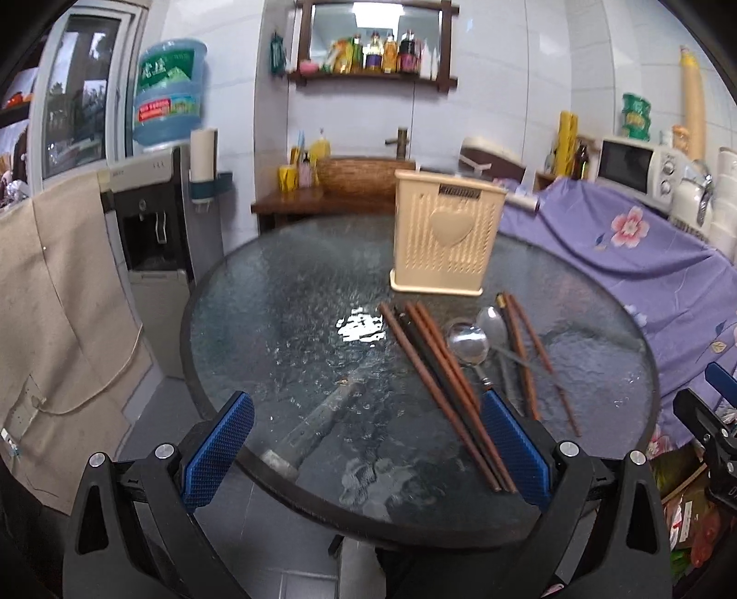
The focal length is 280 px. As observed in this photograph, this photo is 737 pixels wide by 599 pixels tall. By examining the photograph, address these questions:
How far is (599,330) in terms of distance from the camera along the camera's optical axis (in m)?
0.34

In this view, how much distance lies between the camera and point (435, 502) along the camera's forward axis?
6.17 inches

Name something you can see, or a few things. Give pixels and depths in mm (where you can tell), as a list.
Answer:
- round glass table (286, 323)
- water dispenser (152, 221)
- basket (364, 175): 872 mm
- microwave (638, 168)
- cream utensil holder (443, 235): 342 mm

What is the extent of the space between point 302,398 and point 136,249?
3.228 ft

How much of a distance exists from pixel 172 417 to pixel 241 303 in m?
0.93

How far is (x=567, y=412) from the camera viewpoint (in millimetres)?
215

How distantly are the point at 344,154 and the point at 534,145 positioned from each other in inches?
39.41

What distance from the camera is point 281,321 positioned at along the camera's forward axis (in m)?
0.32

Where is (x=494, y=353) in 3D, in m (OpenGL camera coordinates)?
(0.139, -0.049, -0.288)

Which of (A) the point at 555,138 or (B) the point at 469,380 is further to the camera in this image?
(A) the point at 555,138

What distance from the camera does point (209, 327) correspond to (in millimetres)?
303

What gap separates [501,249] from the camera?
0.60 meters

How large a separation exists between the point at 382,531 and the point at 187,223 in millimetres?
943

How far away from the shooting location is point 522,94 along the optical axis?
964mm

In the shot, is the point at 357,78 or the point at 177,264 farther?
the point at 357,78

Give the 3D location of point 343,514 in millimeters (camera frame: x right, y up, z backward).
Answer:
(-16, -130, -144)

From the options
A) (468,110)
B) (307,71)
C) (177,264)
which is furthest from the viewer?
(468,110)

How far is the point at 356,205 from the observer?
2.947 feet
